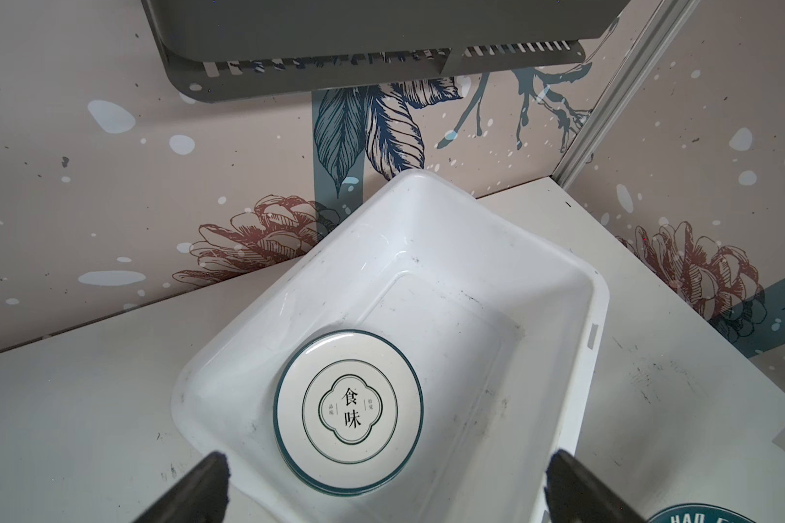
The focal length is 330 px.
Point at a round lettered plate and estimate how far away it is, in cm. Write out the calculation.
Pixel: (347, 397)
Edge pixels: (274, 409), (422, 416)
Apparent span = √((422 - 274)² + (416 - 409)²) = 148 px
Actual span ≈ 18.1 cm
Depth = focal length × actual span / apparent span = 330 × 18.1 / 148 = 40.4 cm
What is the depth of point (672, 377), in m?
0.539
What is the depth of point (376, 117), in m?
0.467
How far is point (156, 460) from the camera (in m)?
0.361
